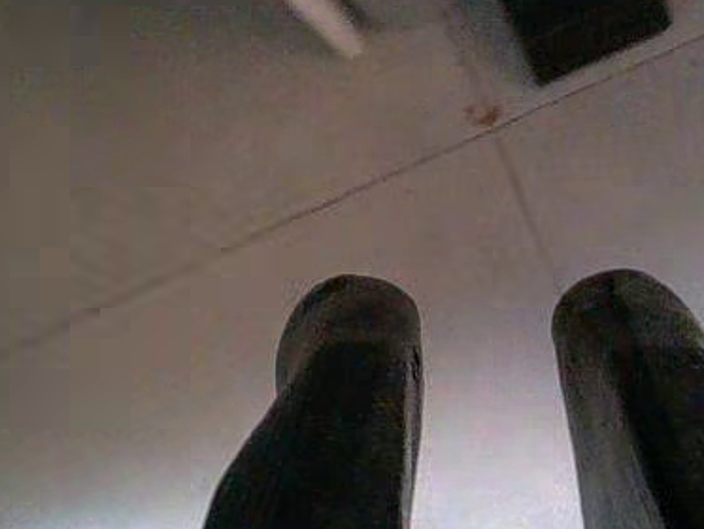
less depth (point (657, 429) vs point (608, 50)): point (657, 429)
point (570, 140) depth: 63.0 centimeters
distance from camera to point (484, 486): 63.2 centimeters
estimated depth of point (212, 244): 72.5 centimeters
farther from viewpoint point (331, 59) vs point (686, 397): point (331, 59)
